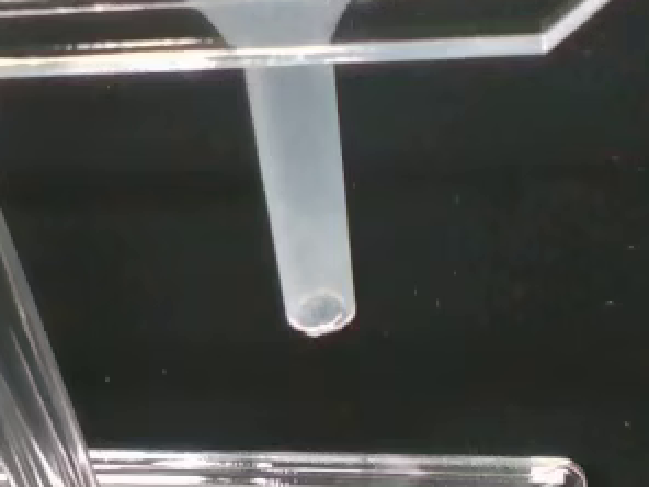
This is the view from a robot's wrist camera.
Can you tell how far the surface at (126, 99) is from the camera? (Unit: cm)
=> The surface at (126, 99) sits about 42.9 cm away.
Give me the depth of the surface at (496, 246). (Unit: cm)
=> Depth: 36.2 cm.
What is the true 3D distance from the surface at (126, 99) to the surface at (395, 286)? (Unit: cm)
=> Roughly 12.5 cm in a straight line.
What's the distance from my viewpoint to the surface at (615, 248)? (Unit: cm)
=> I'd say 35.7 cm.
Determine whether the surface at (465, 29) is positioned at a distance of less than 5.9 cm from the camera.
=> No.
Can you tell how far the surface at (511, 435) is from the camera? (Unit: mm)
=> I'd say 315 mm.
